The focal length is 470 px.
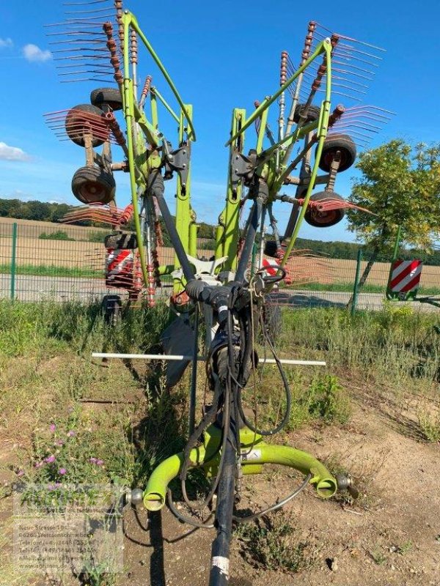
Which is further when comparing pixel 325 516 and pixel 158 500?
pixel 325 516

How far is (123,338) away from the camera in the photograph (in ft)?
18.4

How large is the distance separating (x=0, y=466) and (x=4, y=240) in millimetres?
6962

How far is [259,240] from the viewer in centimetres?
395

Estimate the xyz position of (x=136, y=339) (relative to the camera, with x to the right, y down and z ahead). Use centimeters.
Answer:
(-101, 56, 564)

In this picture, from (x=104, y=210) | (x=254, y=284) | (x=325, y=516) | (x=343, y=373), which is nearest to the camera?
(x=254, y=284)

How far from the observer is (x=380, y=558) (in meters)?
2.61

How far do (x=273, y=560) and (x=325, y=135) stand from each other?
2.44m

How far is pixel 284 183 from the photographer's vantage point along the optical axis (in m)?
4.05

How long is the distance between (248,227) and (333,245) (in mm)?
8991

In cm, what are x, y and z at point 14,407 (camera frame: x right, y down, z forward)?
(-174, 97, 395)

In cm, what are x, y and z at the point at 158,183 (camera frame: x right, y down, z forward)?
(-51, -91, 387)

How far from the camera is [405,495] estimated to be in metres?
3.33

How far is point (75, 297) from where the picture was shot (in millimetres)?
7340

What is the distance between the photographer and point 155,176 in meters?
3.88

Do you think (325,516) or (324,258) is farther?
(324,258)

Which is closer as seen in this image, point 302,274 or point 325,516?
point 325,516

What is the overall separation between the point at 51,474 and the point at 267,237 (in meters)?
2.67

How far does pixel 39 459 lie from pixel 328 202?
2935 millimetres

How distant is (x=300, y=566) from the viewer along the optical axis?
2.50m

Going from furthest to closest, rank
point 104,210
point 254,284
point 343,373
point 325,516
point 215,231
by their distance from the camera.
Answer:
1. point 343,373
2. point 215,231
3. point 104,210
4. point 325,516
5. point 254,284

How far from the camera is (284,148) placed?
12.7 ft

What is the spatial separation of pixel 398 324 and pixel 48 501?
239 inches
